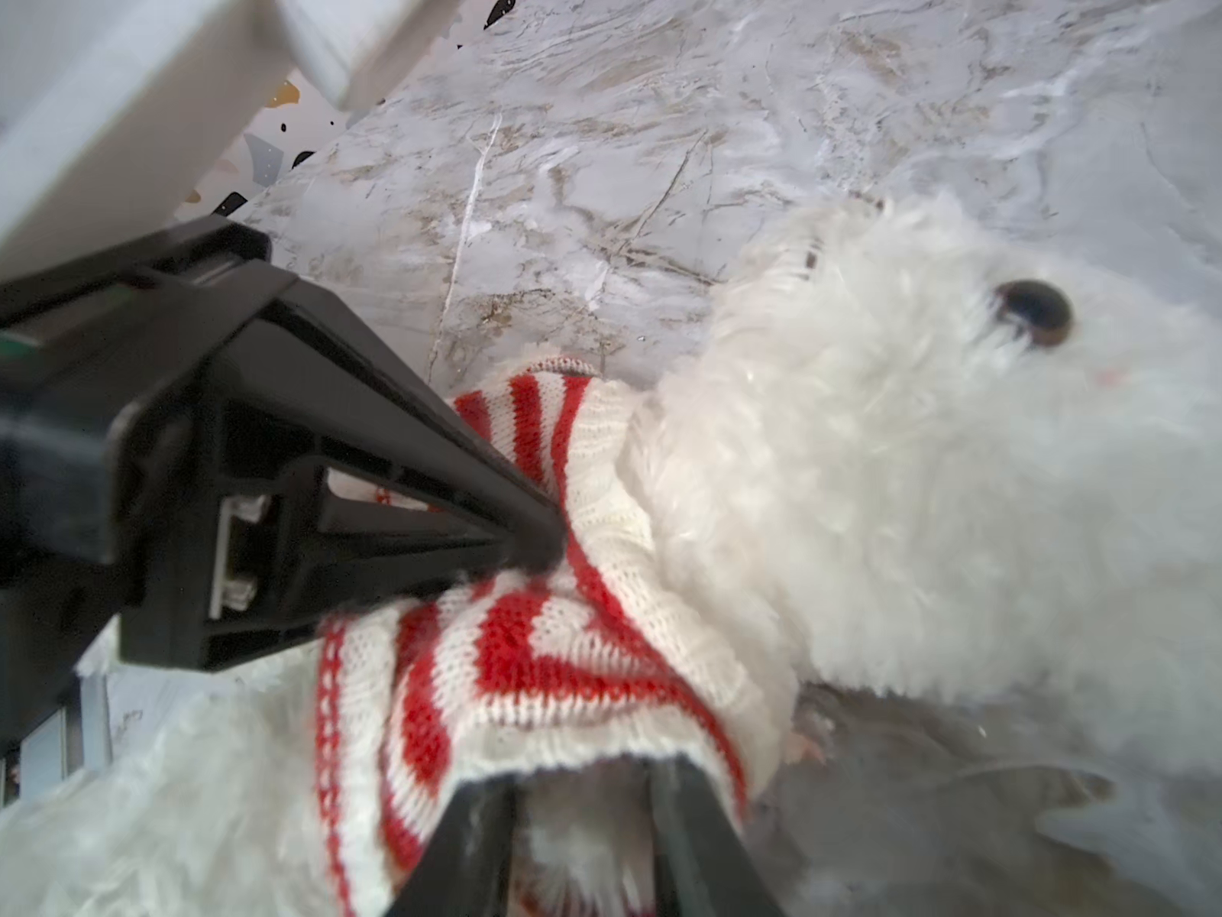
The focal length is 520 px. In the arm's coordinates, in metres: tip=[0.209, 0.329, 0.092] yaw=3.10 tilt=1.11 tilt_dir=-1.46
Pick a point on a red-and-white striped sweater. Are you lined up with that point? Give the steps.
Red-and-white striped sweater: at (566, 670)
Spot straight below the gripper: (577, 746)
Error right in the picture ≈ 0.004 m
Error up in the picture ≈ 0.008 m
Picture right, in the arm's axes = (cos(yaw), sin(yaw)) = (cos(3.10), sin(3.10)) = (-0.999, 0.042)
Picture up, in the arm's axes = (-sin(yaw), cos(yaw)) = (-0.042, -0.999)
Move = error right × picture right + error up × picture up = 0.004 × (-0.999, 0.042) + 0.008 × (-0.042, -0.999) = (-0.004, -0.008) m
Target = tip + move = (0.209, 0.329) + (-0.004, -0.008) = (0.205, 0.321) m
Distance to move = √((-0.004)² + (-0.008)²) = 0.009 m
Lined up (within 0.02 m)? 0.009 < 0.02, so yes
